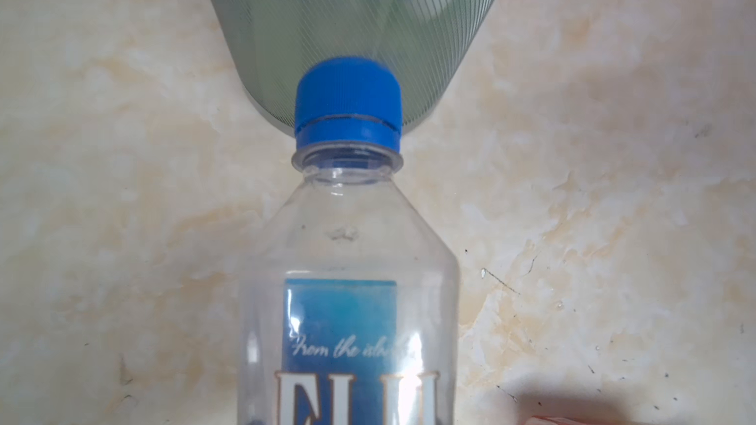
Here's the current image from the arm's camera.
Q1. Does the width of the blue cap at (348, 106) exceed 7 centimeters? Reply YES or NO.
A1. NO

Q2. In image coordinates, must the Fiji bottle at (348, 391) move up or down to reach the blue cap at (348, 106)?
A2. up

